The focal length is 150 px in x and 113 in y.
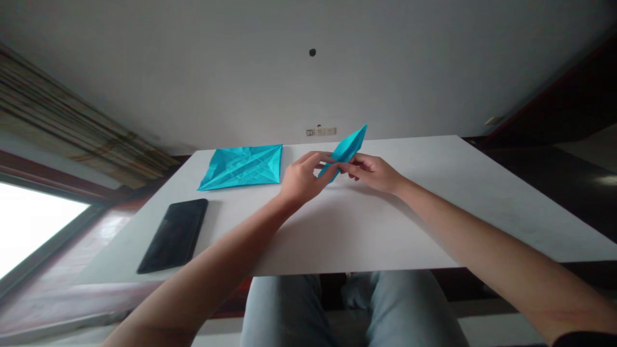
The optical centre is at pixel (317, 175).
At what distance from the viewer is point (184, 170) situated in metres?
0.44

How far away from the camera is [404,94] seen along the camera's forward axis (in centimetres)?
123.5

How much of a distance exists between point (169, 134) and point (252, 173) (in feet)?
4.68

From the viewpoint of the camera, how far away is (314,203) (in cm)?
32.1

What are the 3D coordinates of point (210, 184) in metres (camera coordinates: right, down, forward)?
(-0.273, 0.030, 0.380)

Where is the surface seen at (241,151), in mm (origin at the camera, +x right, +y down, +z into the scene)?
(-244, -103, 478)

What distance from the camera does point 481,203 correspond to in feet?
0.98

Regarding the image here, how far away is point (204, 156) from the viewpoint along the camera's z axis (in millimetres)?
483

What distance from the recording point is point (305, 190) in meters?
0.25

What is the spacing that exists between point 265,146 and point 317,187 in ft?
1.09

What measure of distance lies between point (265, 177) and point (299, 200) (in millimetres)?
178

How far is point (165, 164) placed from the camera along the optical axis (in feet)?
4.84

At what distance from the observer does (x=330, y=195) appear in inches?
13.16

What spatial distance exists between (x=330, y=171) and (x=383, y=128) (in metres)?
1.26

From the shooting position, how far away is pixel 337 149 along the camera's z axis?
28.5cm

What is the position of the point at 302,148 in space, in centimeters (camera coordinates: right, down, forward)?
(-5.4, -12.4, 50.6)

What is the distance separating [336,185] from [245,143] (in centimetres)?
127.7
